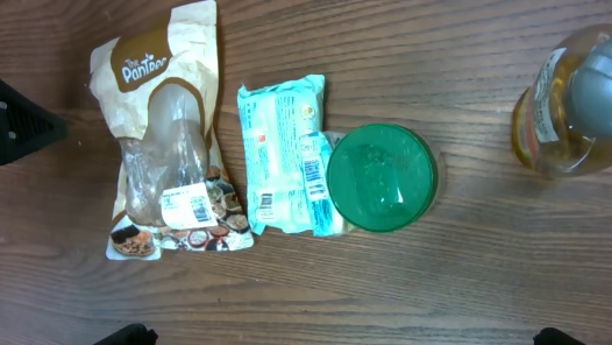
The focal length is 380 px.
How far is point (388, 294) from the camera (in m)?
0.318
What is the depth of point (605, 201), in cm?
26.0
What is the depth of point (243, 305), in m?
0.365
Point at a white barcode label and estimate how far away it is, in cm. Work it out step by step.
Pixel: (184, 209)
Edges: (185, 185), (193, 228)
Span in pixels = √((193 − 185)² + (228 − 185)²) = 44 px
True span ≈ 4.0 cm
Depth = focal length × true span / span in pixels = 380 × 4.0 / 44 = 34.5 cm
